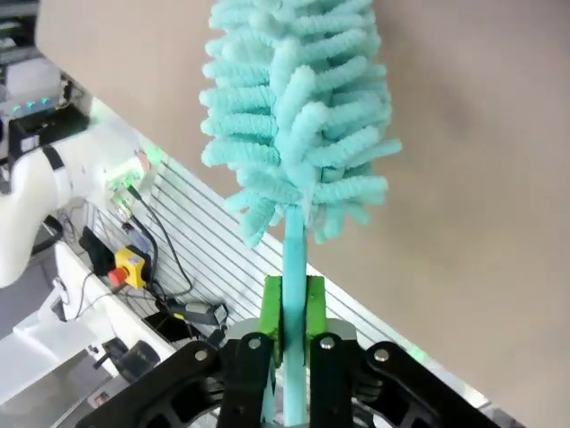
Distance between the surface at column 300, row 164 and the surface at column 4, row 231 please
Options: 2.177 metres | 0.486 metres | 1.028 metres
0.486 metres
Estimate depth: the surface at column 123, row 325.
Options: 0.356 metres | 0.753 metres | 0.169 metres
0.753 metres
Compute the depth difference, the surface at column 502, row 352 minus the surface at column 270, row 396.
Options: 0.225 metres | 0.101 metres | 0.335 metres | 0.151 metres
0.225 metres
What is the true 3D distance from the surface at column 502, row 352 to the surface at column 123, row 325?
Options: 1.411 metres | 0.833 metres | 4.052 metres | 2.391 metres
0.833 metres
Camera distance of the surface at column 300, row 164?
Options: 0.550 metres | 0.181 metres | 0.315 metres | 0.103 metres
0.103 metres
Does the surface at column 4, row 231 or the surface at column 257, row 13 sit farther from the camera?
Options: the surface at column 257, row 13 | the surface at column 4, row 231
the surface at column 4, row 231
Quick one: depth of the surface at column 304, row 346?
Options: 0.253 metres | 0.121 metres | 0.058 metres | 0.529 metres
0.121 metres
